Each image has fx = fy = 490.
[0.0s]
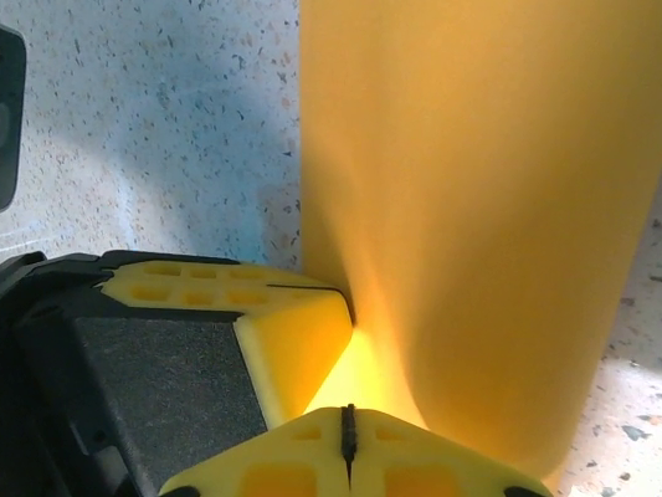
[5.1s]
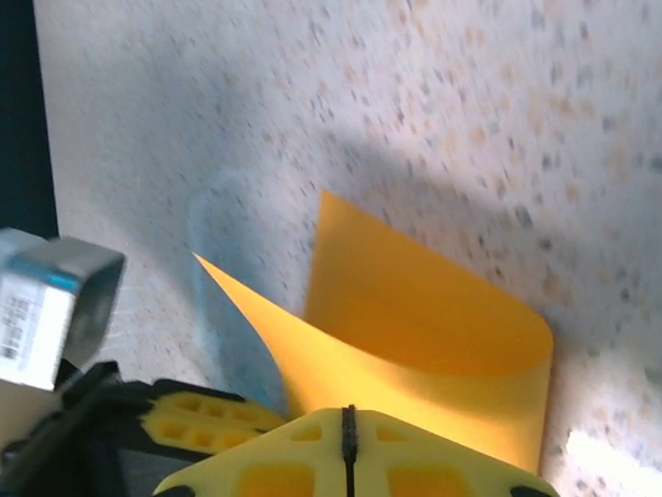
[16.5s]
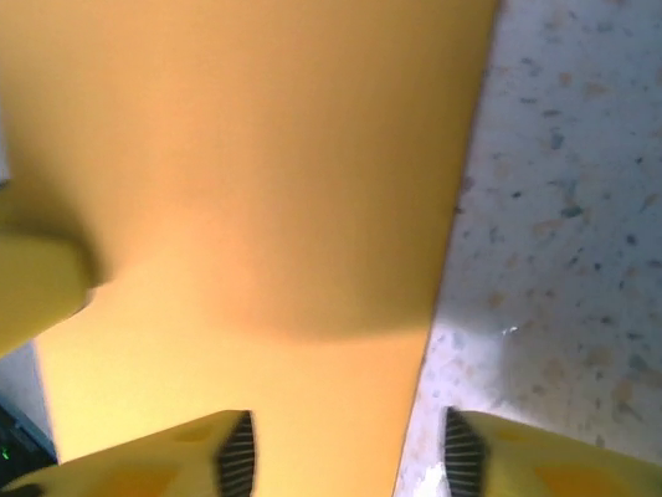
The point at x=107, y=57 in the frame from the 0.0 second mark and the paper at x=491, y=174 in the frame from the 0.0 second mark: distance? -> roughly 163 mm
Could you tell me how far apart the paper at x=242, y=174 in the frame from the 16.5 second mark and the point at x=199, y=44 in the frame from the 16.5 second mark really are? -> ~27 mm
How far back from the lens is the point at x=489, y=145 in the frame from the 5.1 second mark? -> That's 110 mm.
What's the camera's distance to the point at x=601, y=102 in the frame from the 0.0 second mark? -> The point at x=601, y=102 in the frame from the 0.0 second mark sits about 82 mm away.
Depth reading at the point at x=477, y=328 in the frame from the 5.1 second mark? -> Around 119 mm.
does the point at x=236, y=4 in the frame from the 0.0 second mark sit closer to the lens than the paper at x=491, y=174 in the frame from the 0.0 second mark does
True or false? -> false
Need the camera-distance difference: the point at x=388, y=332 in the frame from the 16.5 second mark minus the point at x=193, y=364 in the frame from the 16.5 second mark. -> -20 mm, approximately.
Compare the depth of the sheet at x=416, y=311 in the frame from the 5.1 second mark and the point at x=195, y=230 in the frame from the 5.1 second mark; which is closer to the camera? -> The sheet at x=416, y=311 in the frame from the 5.1 second mark is the nearer one.
